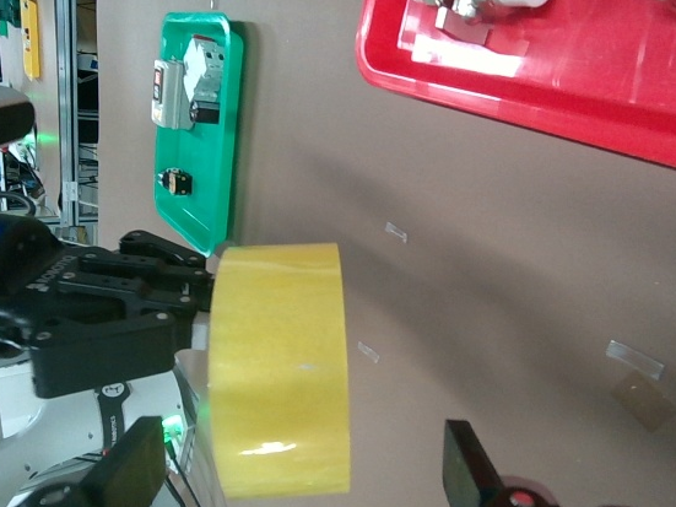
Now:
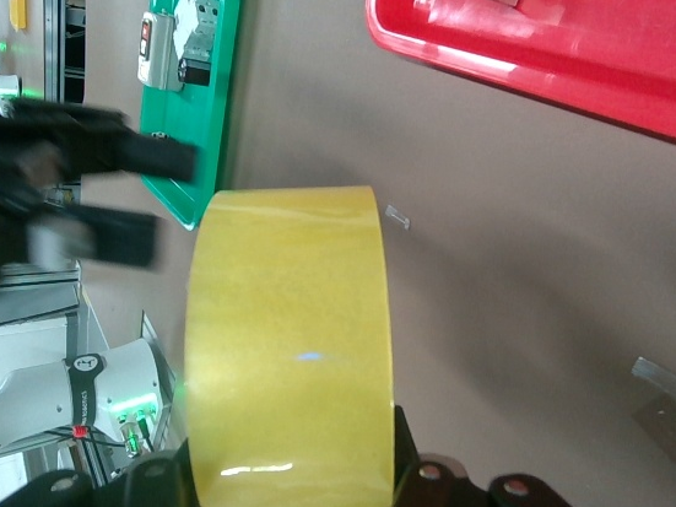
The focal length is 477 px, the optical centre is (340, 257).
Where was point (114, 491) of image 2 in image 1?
on the gripper
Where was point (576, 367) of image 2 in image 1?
[560, 354]
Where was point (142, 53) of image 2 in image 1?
[156, 97]
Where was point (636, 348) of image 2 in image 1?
[607, 333]
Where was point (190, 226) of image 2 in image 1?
[207, 253]
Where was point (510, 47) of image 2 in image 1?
[483, 80]
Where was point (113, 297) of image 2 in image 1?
hidden
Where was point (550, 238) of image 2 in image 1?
[529, 242]
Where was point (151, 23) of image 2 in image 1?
[162, 70]
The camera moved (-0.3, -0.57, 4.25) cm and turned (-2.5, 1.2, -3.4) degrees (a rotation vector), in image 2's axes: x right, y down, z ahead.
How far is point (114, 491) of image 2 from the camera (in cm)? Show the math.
Same point in image 1: it moves with the camera, so can't triangulate
Depth ≈ 11.0 cm
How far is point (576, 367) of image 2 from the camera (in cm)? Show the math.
Same point in image 1: (560, 354)
Lens distortion: small
With the camera's turn undone = (560, 354) rotated by (2.5, -1.2, 3.4) degrees = (541, 344)
Shift in x = 541 - 576 = -35 px
Pixels from centre = 541 - 340 = 201 px
Depth = (focal length · move right - pixels from centre · move ahead) / shift = (477 · (-0.3) - 201 · 4.25) / (-35) = (-143.1 - 854.25) / (-35) = -997.35 / (-35) = 28.5 cm
